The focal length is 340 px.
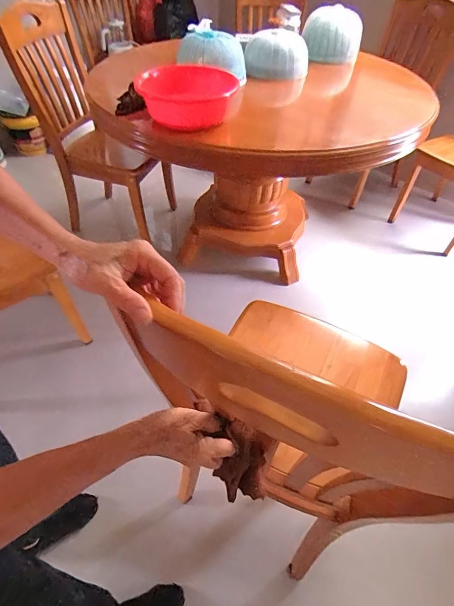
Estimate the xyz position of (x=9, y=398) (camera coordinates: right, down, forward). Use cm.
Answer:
(-76.0, 33.5, 119.8)

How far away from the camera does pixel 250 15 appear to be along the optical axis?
6.666 feet

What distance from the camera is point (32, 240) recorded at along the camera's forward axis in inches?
13.44

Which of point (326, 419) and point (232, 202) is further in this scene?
point (232, 202)

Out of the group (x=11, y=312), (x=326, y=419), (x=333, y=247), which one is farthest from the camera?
(x=333, y=247)

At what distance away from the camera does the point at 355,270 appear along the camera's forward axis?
6.289 ft

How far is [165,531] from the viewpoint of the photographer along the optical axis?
37.02 inches

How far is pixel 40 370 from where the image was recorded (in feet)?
4.202

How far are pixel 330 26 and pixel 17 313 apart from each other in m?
1.755

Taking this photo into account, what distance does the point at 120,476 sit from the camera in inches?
40.17

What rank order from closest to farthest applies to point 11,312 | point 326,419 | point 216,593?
point 326,419 < point 216,593 < point 11,312

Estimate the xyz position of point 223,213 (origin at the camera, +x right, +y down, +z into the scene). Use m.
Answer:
(-0.017, -0.410, 1.566)

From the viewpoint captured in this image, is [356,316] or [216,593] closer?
[216,593]

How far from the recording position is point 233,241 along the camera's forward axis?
1.554 meters

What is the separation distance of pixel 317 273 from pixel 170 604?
160.5cm

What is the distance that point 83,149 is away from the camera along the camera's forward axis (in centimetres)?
167.6

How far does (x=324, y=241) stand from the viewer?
1.923 metres

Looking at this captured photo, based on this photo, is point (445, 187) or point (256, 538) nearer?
point (256, 538)

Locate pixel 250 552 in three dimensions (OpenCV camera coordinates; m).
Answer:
(0.061, 0.650, 0.893)

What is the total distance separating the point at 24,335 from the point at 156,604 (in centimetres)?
102.7

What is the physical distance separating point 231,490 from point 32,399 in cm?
104.4

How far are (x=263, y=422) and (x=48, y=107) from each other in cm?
165.8

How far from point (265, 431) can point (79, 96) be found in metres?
1.771
